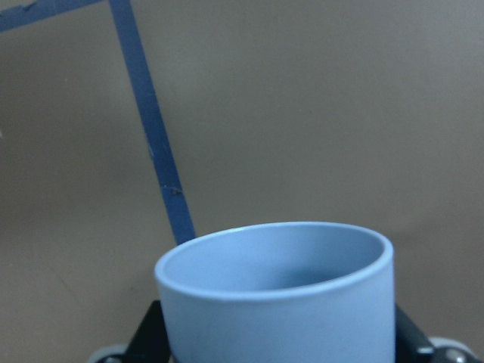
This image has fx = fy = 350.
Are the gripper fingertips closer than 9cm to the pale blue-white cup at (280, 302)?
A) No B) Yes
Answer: B)
